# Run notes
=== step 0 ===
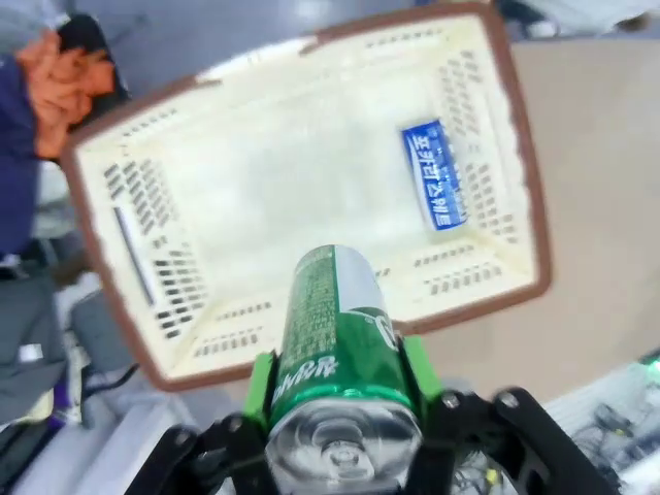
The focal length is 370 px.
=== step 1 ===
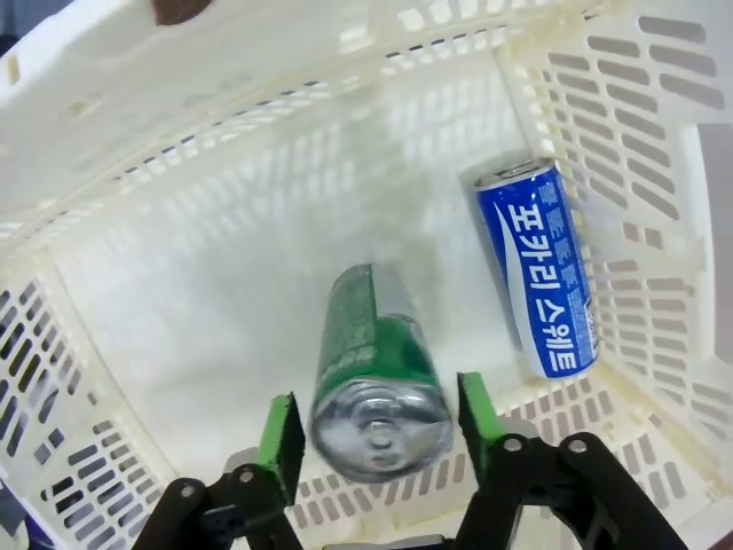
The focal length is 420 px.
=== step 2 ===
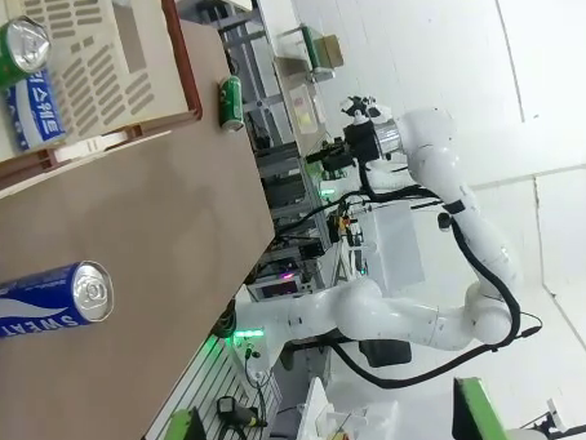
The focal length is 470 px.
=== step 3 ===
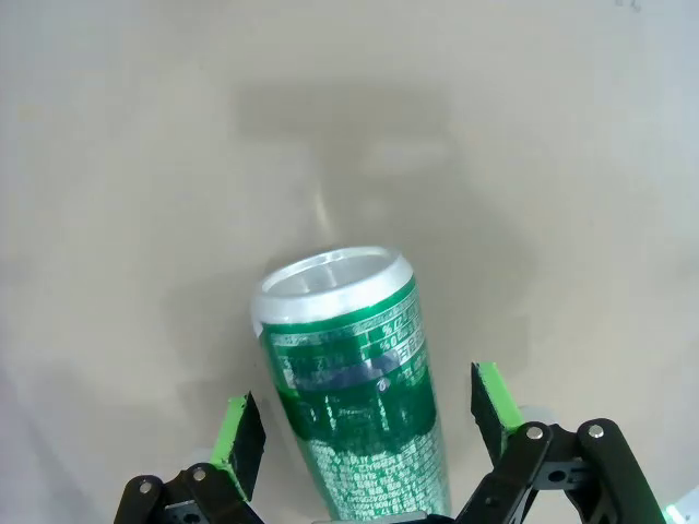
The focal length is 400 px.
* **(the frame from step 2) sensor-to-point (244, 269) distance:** 103.7 cm
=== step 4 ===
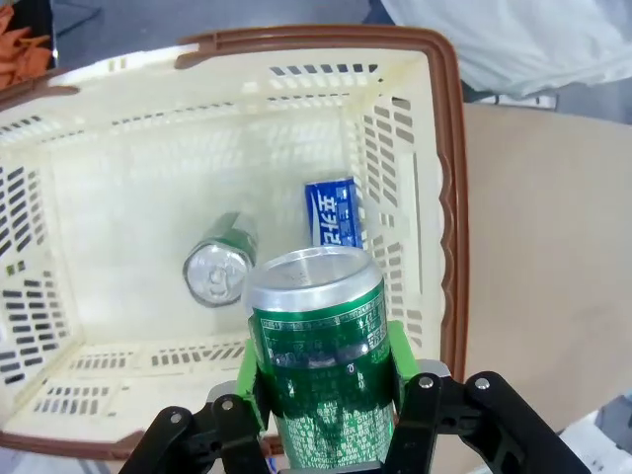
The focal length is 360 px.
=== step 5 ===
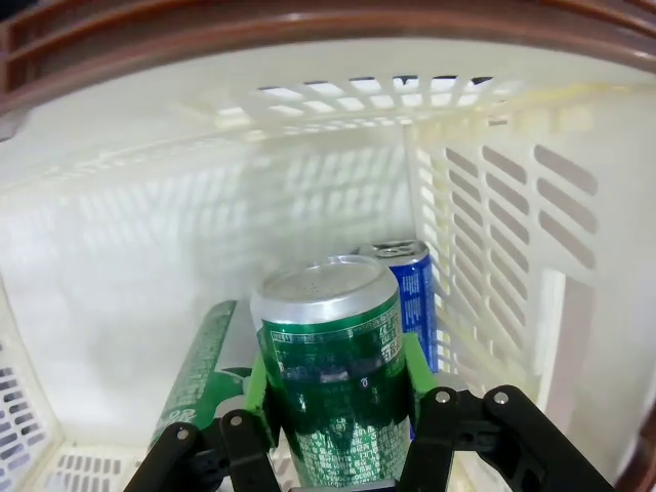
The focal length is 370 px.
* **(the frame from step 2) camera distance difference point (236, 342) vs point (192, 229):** 32.7 cm
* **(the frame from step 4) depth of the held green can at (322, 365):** 10.8 cm
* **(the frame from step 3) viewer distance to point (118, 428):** 16.1 cm
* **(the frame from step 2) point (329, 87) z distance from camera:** 448.1 cm
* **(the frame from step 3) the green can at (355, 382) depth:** 11.4 cm
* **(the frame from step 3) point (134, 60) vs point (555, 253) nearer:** Point (134, 60)
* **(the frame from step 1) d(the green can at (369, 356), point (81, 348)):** 25.4 cm
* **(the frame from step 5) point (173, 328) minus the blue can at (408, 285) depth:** 4.4 cm
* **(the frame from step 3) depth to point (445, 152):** 14.7 cm
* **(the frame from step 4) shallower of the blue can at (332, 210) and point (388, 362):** Point (388, 362)
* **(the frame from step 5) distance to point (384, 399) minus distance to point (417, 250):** -11.1 cm
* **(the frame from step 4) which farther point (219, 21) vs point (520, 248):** Point (219, 21)
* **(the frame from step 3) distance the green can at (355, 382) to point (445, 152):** 9.3 cm
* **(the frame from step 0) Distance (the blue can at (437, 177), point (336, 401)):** 36.6 cm
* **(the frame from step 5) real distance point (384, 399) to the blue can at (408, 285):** 10.2 cm
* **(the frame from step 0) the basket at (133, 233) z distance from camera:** 34.9 cm
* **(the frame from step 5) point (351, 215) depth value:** 24.2 cm
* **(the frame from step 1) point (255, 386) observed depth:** 28.4 cm
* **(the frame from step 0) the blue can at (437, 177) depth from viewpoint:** 41.7 cm
